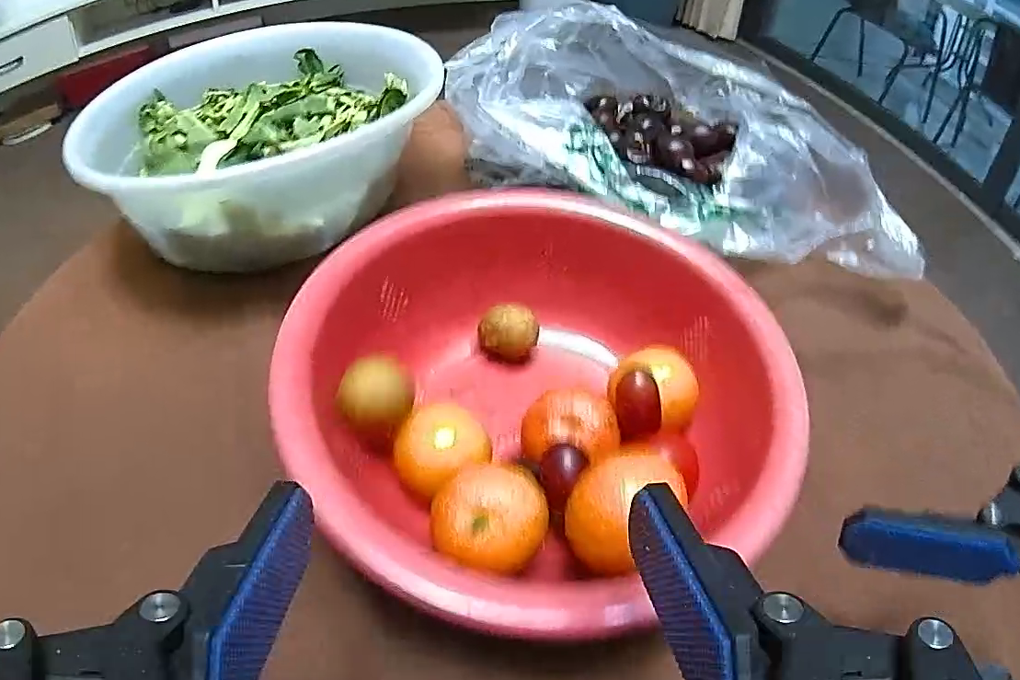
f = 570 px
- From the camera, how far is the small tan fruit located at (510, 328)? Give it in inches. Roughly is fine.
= 10
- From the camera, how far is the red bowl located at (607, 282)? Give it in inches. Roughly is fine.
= 11
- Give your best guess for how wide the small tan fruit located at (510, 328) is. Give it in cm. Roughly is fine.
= 3
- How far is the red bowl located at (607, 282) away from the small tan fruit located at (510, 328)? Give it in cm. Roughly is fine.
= 6
